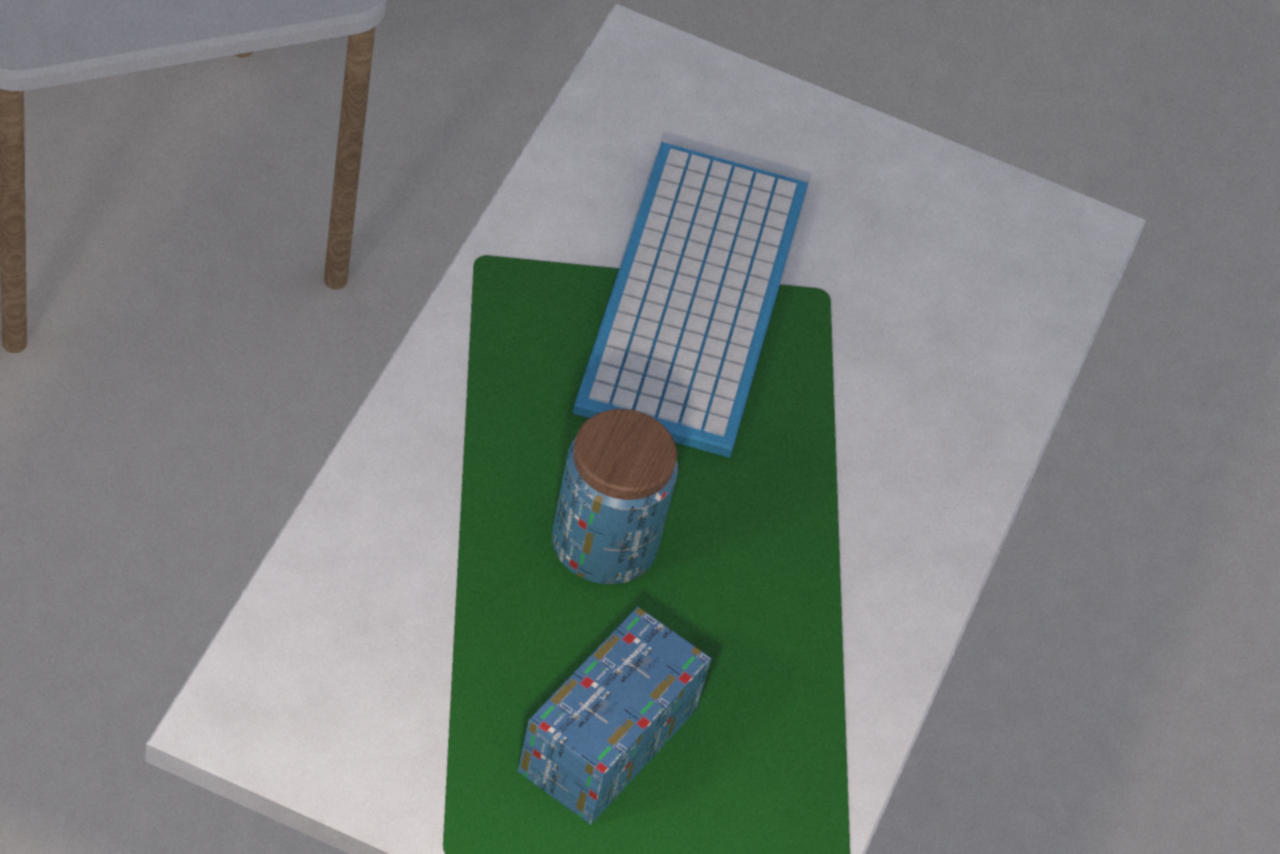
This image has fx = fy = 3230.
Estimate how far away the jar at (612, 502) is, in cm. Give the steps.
Actual size ≈ 14.0 cm
Opposite edges: (592, 581), (636, 411)
Size in the image = sqrt((636 - 592)^2 + (581 - 411)^2) = 176 px
Depth = focal length * actual size / size in the image = 3230 * 14.0 / 176 = 256.9 cm
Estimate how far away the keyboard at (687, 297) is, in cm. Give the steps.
Actual size ≈ 12.9 cm
Opposite edges: (617, 277), (768, 320)
Size in the image = sqrt((768 - 617)^2 + (320 - 277)^2) = 157 px
Depth = focal length * actual size / size in the image = 3230 * 12.9 / 157 = 265.4 cm
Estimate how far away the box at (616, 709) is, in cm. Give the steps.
Actual size ≈ 14.9 cm
Opposite edges: (544, 789), (682, 638)
Size in the image = sqrt((682 - 544)^2 + (789 - 638)^2) = 205 px
Depth = focal length * actual size / size in the image = 3230 * 14.9 / 205 = 234.8 cm
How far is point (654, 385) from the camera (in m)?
2.580
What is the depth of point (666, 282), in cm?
264.7
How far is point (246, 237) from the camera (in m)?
3.793
